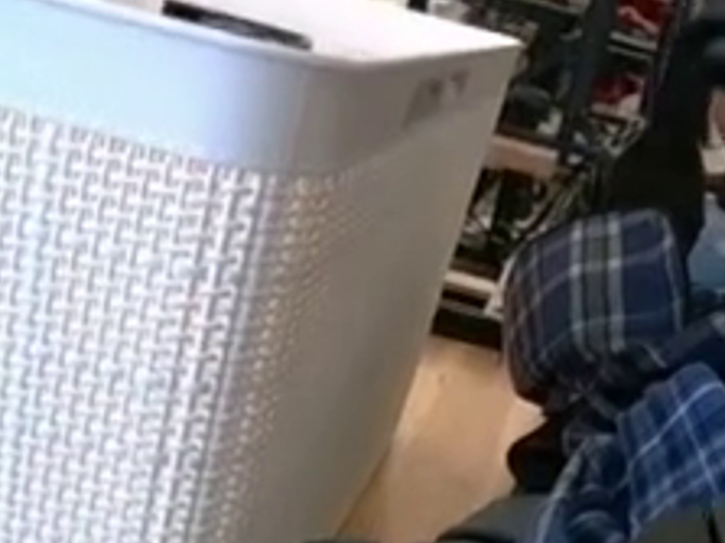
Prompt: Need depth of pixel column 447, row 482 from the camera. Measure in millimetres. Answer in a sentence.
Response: Pixel column 447, row 482 appears at a camera distance of 519 mm.

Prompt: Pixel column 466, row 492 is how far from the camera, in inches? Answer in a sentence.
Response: The camera sees pixel column 466, row 492 at a depth of 20.3 in.

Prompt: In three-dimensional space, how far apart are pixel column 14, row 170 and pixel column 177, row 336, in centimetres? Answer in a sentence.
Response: The distance separating pixel column 14, row 170 and pixel column 177, row 336 is roughly 4.2 cm.

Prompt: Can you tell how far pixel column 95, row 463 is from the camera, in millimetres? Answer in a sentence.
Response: The depth of pixel column 95, row 463 is 234 mm.

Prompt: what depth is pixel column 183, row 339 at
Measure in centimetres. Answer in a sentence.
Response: From where the picture was taken, pixel column 183, row 339 is about 22.0 cm away.

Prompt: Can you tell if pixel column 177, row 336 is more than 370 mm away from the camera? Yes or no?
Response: No

